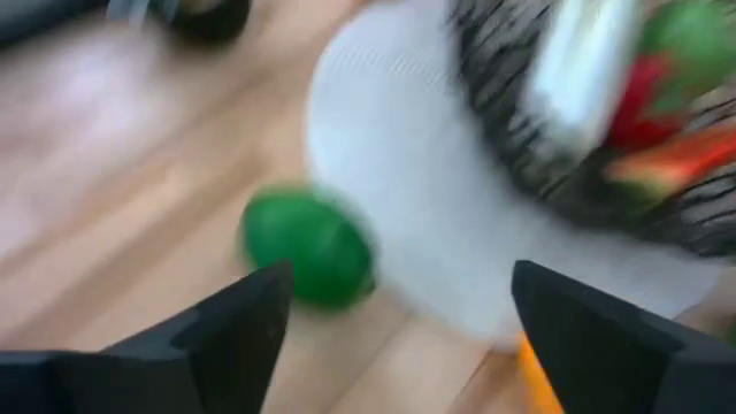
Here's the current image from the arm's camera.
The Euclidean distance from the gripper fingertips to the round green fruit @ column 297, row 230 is 3.6 in.
